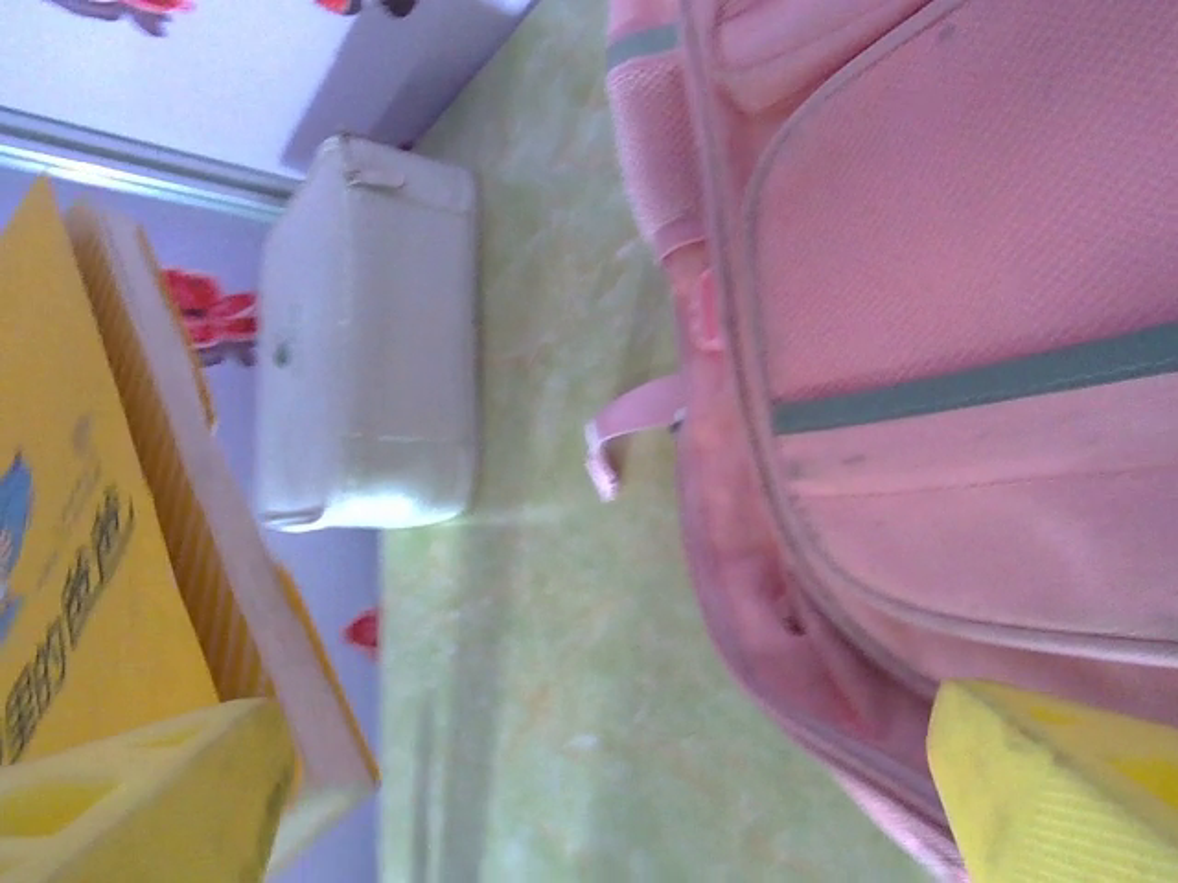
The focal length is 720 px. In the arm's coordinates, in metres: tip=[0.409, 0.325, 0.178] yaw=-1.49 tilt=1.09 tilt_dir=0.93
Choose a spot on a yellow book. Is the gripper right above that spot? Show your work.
Yellow book: pixel (100, 652)
Going straight down, the gripper lands at: (1012, 657)
Error right in the image ≈ -0.099 m
Error up in the image ≈ 0.006 m
Image right, in the arm's axes = (cos(yaw), sin(yaw)) = (cos(-1.49), sin(-1.49)) = (0.081, -0.997)
Image up, in the arm's axes = (-sin(yaw), cos(yaw)) = (0.997, 0.081)
Move = error right × image right + error up × image up = -0.099 × (0.081, -0.997) + 0.006 × (0.997, 0.081) = (-0.002, 0.099) m
Goal = tip + move = (0.409, 0.325) + (-0.002, 0.099) = (0.407, 0.424) m
Distance to move = √((-0.002)² + 0.099²) = 0.099 m
Lined up (within 0.02 m)? 0.099 ≥ 0.02, so no
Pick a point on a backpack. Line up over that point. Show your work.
Backpack: pixel (906, 203)
Going straight down, the gripper lands at: (1012, 657)
Error right in the image ≈ -0.008 m
Error up in the image ≈ 0.107 m
Image right, in the arm's axes = (cos(yaw), sin(yaw)) = (cos(-1.49), sin(-1.49)) = (0.081, -0.997)
Image up, in the arm's axes = (-sin(yaw), cos(yaw)) = (0.997, 0.081)
Move = error right × image right + error up × image up = -0.008 × (0.081, -0.997) + 0.107 × (0.997, 0.081) = (0.106, 0.017) m
Goal = tip + move = (0.409, 0.325) + (0.106, 0.017) = (0.515, 0.342) m
Distance to move = √(0.106² + 0.017²) = 0.107 m
Already lined up (within 0.02 m)? 0.107 ≥ 0.02, so no
